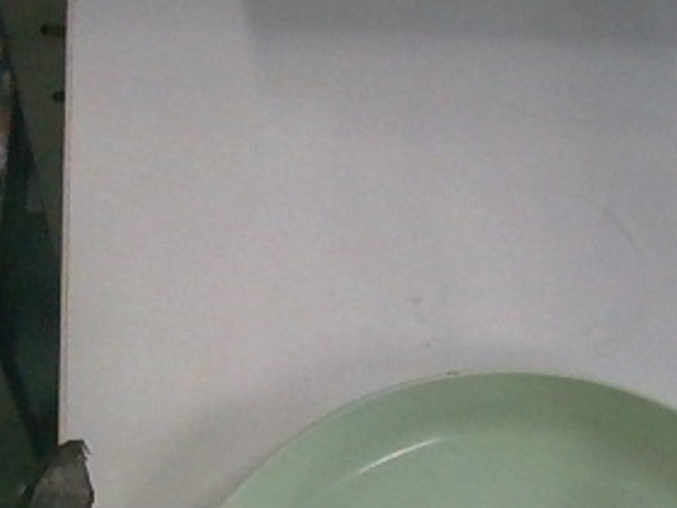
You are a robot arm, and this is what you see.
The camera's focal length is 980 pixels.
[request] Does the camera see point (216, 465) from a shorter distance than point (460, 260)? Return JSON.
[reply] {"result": true}
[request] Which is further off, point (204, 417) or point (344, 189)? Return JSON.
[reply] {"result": "point (344, 189)"}
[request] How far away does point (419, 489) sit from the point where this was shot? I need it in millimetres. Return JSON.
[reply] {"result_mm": 230}
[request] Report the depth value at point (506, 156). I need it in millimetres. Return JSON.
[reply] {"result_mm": 301}
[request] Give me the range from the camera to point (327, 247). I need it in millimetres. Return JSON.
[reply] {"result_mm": 273}
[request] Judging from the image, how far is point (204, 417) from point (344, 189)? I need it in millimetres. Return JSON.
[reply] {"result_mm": 82}
